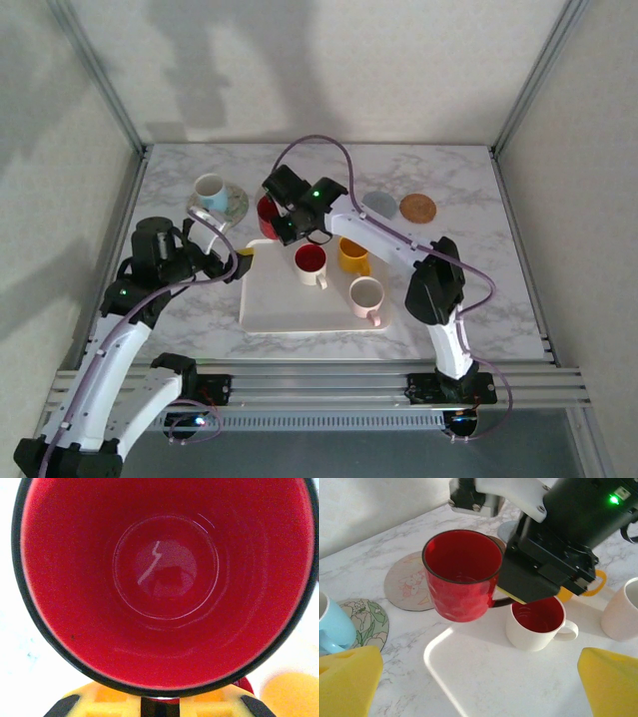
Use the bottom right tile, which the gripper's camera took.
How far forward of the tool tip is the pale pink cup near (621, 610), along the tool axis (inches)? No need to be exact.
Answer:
7 in
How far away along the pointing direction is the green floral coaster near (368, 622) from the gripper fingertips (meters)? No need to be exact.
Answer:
0.24 m
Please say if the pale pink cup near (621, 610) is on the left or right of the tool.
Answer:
Right
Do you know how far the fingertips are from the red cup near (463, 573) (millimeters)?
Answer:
203 mm
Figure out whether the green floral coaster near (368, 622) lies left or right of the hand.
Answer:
Left
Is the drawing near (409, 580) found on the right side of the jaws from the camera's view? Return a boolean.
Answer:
False
